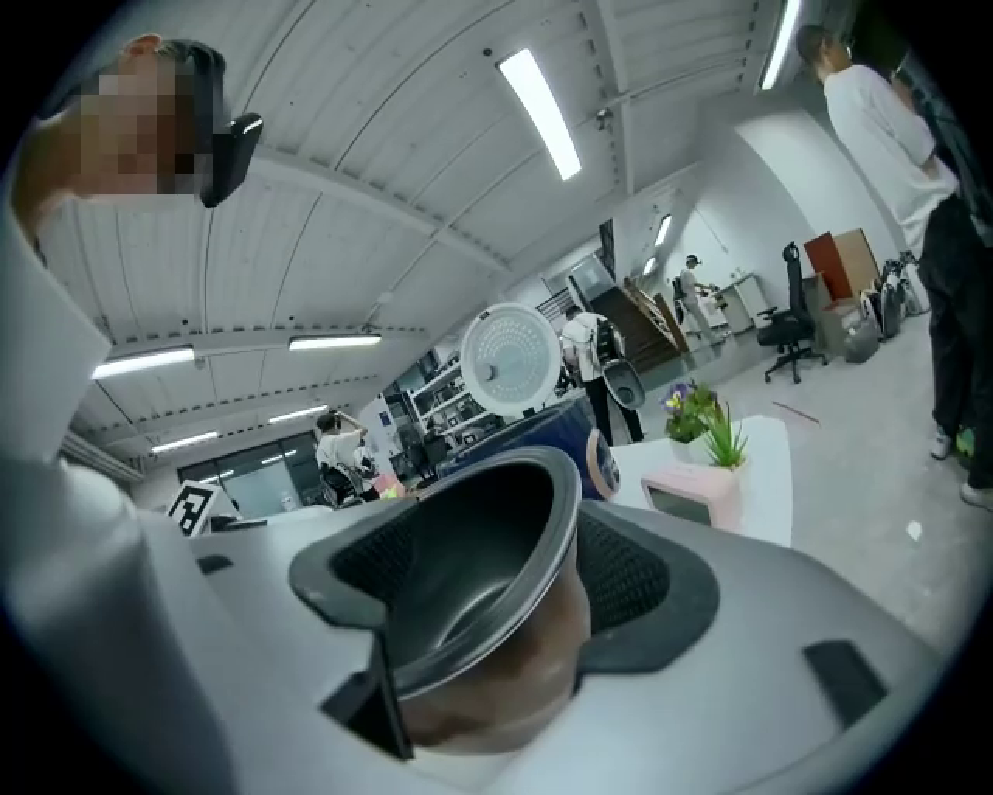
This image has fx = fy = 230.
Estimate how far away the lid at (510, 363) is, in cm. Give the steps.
True size ≈ 25.8 cm
Edge pixels: (510, 303), (510, 413)
Size in the image = 413 - 303 = 110 px
Distance from the camera = focal length × true size / size in the image = 230 × 25.8 / 110 = 53.9 cm
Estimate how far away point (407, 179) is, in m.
1.40
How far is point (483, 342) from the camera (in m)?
0.58
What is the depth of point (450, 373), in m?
3.68
